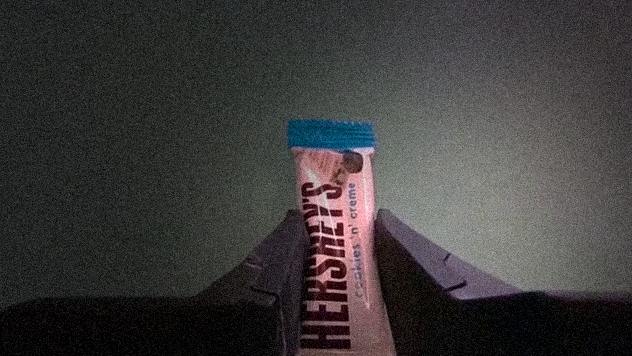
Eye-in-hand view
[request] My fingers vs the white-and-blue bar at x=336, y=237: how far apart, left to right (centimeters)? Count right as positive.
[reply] -0.4
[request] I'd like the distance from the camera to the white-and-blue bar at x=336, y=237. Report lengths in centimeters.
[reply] 9.9
